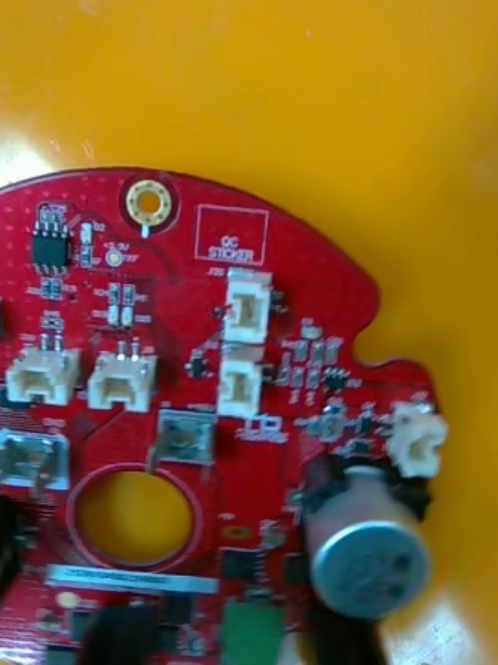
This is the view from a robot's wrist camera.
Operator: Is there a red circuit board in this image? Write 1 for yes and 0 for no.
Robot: 1
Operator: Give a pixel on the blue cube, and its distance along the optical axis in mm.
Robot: no blue cube in view
